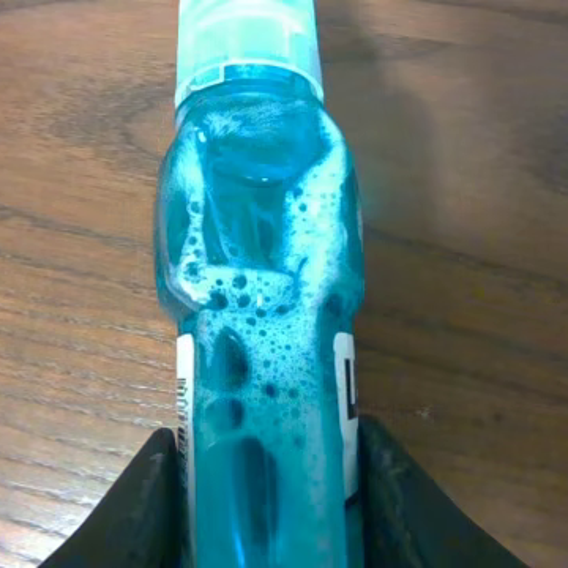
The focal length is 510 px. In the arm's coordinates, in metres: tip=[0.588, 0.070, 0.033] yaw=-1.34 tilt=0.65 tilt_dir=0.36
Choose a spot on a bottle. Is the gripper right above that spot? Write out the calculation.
Bottle: at (259, 221)
Going straight down, the gripper lands at: (251, 469)
Offset right in the image ≈ 0.003 m
Offset up in the image ≈ 0.040 m
Image right, in the arm's axes = (cos(yaw), sin(yaw)) = (cos(-1.34), sin(-1.34)) = (0.229, -0.973)
Image up, in the arm's axes = (-sin(yaw), cos(yaw)) = (0.973, 0.229)
Move = offset right · image right + offset up · image up = 0.003 · (0.229, -0.973) + 0.040 · (0.973, 0.229) = (0.040, 0.006) m
New position = tip + move = (0.588, 0.070) + (0.040, 0.006) = (0.628, 0.076) m
Length of the move = √(0.040² + 0.006²) = 0.040 m
Lined up (within 0.02 m)? 0.040 ≥ 0.02, so no
